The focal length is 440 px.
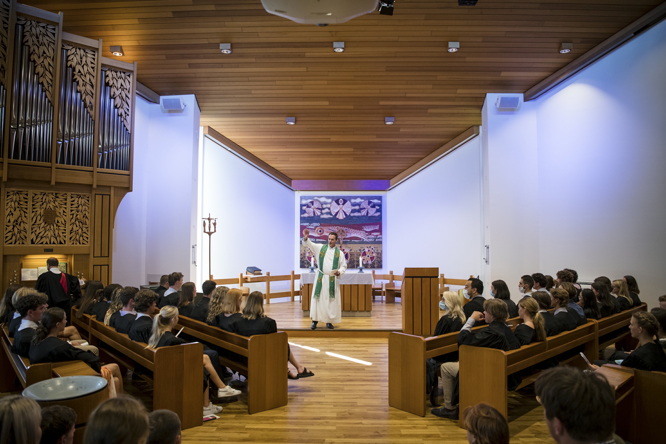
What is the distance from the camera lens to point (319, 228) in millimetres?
11984

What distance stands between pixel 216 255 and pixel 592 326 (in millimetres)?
7091

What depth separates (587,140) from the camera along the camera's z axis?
260 inches

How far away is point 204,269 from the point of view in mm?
9055

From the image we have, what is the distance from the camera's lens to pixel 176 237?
754 cm

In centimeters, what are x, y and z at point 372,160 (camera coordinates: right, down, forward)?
(96, -151, 1076)

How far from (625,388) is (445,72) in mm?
5267

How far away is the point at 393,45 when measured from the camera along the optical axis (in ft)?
20.2

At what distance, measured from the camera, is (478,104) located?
793 centimetres

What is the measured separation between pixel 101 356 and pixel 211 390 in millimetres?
1387

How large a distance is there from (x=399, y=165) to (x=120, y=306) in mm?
8043

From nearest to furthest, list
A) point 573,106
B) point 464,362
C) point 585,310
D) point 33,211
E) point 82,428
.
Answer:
point 82,428
point 464,362
point 585,310
point 33,211
point 573,106

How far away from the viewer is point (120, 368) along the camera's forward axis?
199 inches

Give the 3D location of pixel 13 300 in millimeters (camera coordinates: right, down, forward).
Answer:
(-2959, 729, 4074)

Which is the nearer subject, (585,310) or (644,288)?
(585,310)

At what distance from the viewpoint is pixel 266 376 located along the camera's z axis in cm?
396

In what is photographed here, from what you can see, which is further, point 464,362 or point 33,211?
point 33,211

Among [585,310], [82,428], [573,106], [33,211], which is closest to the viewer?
[82,428]

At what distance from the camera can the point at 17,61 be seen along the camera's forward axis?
17.5ft

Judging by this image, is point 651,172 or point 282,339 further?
point 651,172

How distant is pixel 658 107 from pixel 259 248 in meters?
8.14

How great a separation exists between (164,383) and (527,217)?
20.6 ft

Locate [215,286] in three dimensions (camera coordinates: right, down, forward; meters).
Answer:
(-1.42, 0.78, 5.32)
